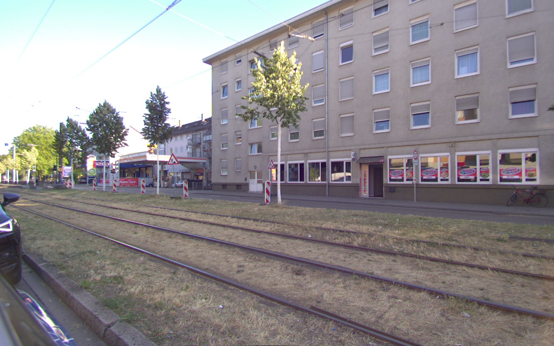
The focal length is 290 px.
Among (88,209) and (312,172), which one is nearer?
(88,209)

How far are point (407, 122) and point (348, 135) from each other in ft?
13.9

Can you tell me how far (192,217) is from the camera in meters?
10.8

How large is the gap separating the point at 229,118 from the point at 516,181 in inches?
942

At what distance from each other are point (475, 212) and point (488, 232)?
8048 millimetres

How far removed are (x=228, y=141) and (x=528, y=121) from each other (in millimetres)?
23841

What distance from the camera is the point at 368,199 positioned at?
20180 mm

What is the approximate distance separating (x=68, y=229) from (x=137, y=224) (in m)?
1.77

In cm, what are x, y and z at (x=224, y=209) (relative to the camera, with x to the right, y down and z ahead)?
(-224, 167, 1327)

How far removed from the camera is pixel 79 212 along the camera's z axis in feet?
41.8

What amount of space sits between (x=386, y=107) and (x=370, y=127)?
5.44 ft

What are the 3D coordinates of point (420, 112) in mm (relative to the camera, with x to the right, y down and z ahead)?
(9490, -3748, 18528)

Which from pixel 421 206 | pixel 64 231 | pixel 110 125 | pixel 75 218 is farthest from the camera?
pixel 110 125

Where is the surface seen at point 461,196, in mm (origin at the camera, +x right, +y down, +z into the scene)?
(11119, 1413, 16986)

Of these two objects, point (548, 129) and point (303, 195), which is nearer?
point (548, 129)

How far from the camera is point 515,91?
1551 cm

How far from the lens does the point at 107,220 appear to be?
10010 mm

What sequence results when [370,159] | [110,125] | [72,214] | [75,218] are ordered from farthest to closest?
[110,125]
[370,159]
[72,214]
[75,218]

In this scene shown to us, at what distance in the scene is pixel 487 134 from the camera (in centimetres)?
1619

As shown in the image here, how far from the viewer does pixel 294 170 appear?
29944 mm

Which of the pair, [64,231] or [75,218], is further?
[75,218]

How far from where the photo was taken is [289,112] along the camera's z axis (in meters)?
11.8

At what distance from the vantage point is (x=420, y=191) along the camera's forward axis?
18.4 metres
